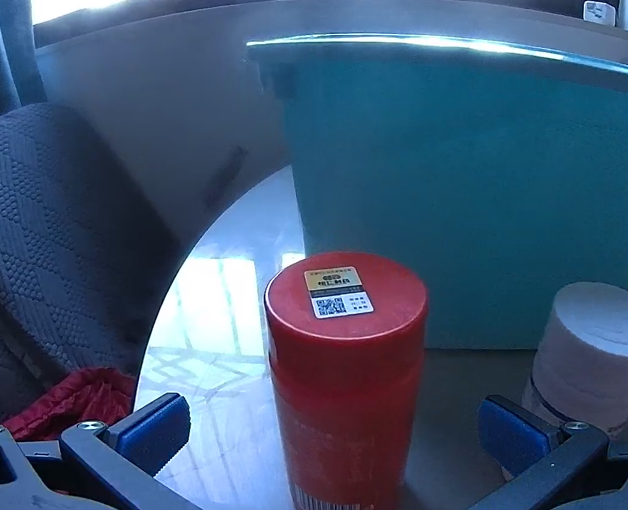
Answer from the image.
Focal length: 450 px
distance camera to the point at (461, 176): 8.0 inches
larger camera distance the point at (106, 160) or the point at (611, 25): the point at (106, 160)
point-to-point distance the point at (198, 209)–the point at (434, 176): 29.6 inches
the point at (501, 24) range from camera: 25.7 inches
Euclidean the point at (71, 55)–the point at (461, 176): 34.1 inches
the point at (71, 55) depth (from camera): 29.7 inches
